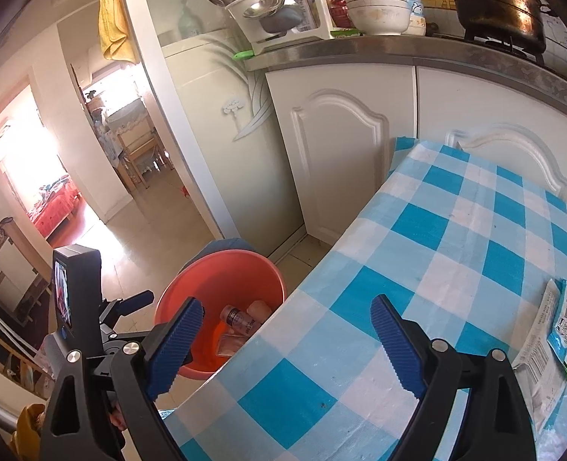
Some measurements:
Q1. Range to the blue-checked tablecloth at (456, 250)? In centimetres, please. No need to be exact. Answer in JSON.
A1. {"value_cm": 19}

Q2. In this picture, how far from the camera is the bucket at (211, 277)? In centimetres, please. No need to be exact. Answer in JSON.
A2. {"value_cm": 41}

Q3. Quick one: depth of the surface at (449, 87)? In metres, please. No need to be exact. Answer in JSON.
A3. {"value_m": 0.26}

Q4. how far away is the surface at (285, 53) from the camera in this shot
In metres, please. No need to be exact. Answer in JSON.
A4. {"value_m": 0.42}

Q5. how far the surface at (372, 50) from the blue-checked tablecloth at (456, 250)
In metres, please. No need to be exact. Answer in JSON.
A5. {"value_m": 0.35}

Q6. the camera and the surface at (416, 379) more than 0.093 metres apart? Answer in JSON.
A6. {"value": false}

